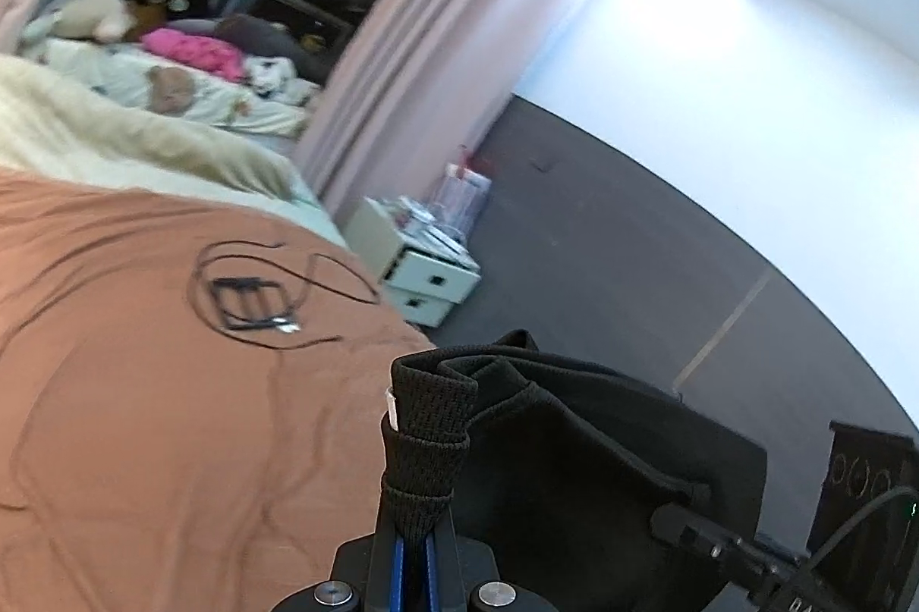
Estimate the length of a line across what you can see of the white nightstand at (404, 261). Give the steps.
Real size ≈ 53.0 cm
Edge pixels: (350, 219), (458, 303)
Size in the image = √((458 − 350)² + (303 − 219)²) = 137 px
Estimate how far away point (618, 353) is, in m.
1.387
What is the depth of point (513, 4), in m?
1.292
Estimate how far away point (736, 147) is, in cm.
108.0
